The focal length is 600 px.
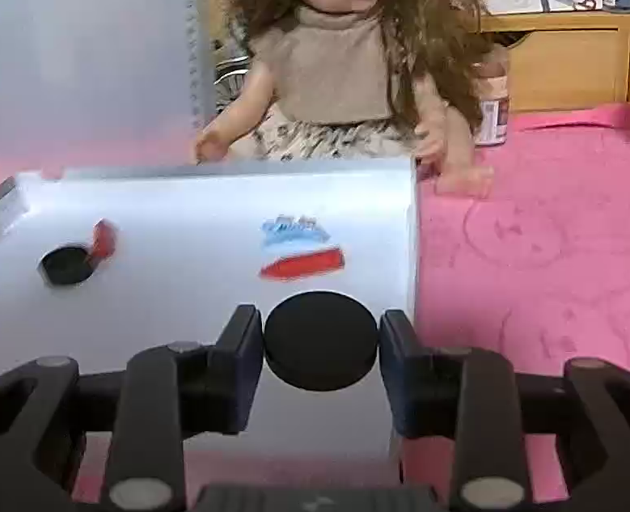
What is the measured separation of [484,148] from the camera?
0.44 m

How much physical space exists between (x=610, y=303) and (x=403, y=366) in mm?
216

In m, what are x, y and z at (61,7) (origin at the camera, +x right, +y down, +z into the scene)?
(-0.208, -0.196, 0.429)

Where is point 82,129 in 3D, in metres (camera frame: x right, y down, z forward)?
(-0.187, -0.098, 0.451)

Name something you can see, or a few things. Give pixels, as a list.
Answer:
- flat round black disc [320,341]

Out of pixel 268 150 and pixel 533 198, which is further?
pixel 268 150

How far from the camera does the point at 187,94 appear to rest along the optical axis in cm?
43.1

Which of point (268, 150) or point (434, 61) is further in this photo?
point (268, 150)

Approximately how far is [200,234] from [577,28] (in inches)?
13.28

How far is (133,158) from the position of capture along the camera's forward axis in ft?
1.48

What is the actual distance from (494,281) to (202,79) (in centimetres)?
25.8

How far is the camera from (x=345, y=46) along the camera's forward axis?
0.39 metres

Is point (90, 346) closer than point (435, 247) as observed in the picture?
Yes

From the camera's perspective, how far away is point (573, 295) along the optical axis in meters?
0.29

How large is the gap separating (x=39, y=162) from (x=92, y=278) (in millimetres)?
174

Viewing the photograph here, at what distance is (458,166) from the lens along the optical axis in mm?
382

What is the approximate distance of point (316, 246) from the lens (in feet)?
1.14

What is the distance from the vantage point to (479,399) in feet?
0.27
